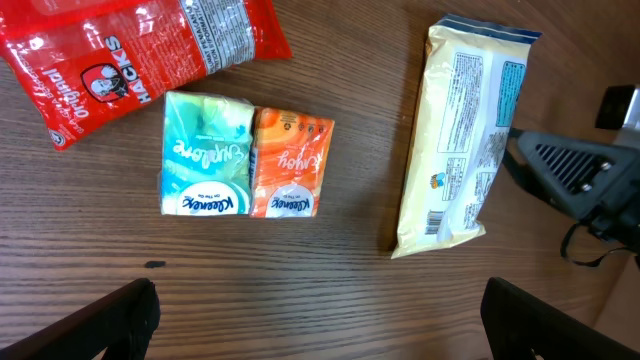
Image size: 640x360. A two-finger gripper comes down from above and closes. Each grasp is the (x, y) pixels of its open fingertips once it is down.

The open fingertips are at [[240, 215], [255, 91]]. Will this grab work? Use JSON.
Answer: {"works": true}

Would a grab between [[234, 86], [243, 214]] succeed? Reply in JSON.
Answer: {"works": true}

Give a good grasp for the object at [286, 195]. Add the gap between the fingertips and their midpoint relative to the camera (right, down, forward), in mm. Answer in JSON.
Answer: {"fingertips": [[234, 216], [256, 89]], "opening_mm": 90, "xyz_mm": [-52, -17, 223]}

